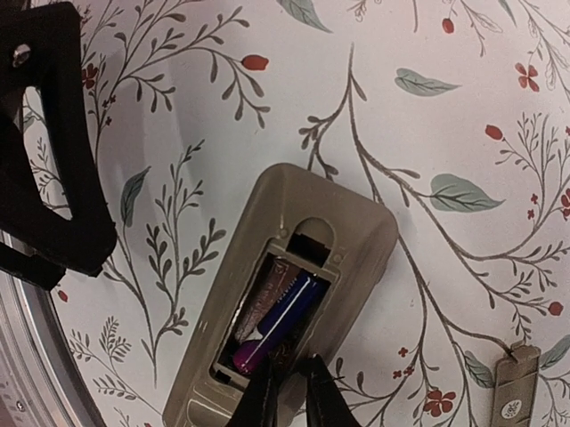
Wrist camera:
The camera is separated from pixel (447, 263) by 10 cm.
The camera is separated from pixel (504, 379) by 9 cm.
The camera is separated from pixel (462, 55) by 10 cm.
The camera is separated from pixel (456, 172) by 10 cm.
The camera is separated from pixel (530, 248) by 10 cm.
